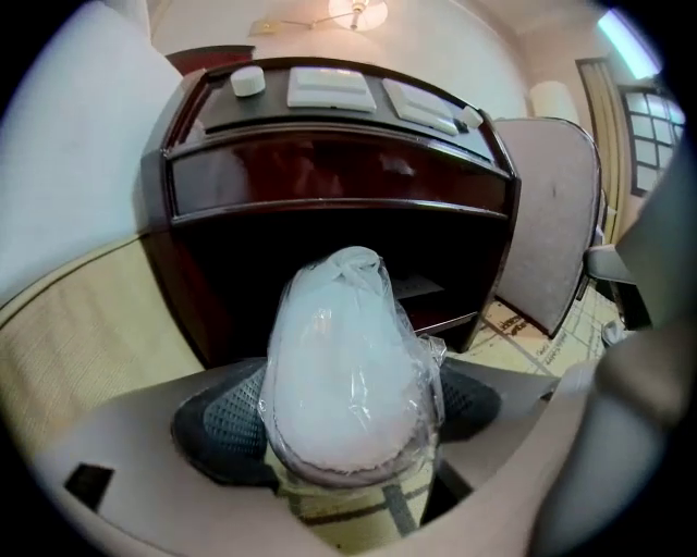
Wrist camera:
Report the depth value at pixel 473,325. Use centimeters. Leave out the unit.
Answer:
28.8
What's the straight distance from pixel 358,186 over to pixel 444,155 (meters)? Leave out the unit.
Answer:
0.112
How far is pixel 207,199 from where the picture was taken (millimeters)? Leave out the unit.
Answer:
114
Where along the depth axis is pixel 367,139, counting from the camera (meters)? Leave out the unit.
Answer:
0.124
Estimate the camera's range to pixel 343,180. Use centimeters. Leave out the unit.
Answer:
13.6
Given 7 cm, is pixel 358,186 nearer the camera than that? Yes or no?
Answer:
no
